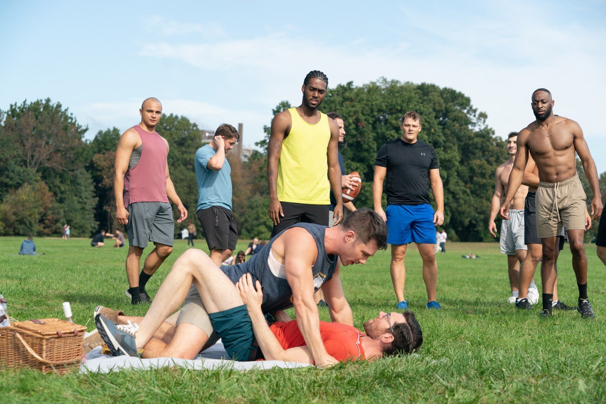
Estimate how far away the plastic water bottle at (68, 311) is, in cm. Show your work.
Endpoints: (65, 301), (70, 322)
Real size ≈ 15.0 cm
Apparent size = sqrt((70 - 65)^2 + (322 - 301)^2) = 22 px
Focal length ≈ 610 px
Depth = focal length * real size / apparent size = 610 * 15.0 / 22 = 415.9 cm
